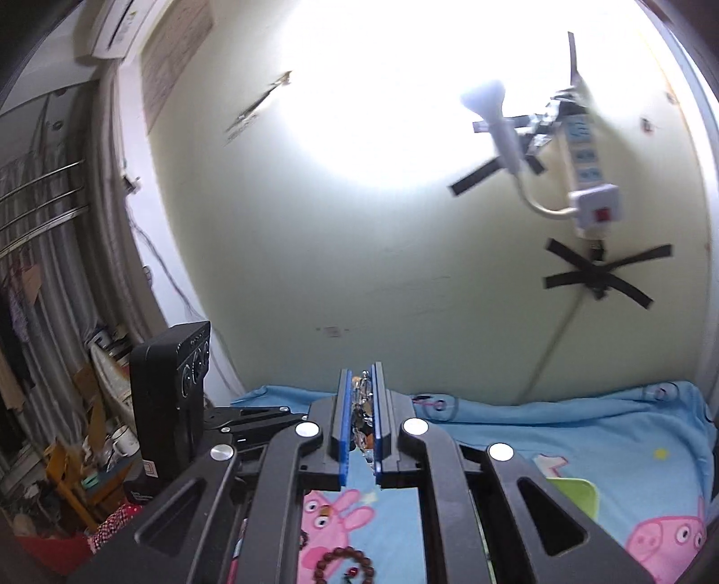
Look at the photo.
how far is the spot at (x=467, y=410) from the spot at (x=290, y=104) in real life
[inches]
24.8 in
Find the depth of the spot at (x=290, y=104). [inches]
15.3 in
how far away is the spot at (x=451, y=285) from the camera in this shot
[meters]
0.405 m
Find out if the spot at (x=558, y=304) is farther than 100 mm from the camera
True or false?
true
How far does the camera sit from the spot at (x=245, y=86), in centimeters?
41.0 cm
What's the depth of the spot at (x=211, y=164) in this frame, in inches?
21.6 in
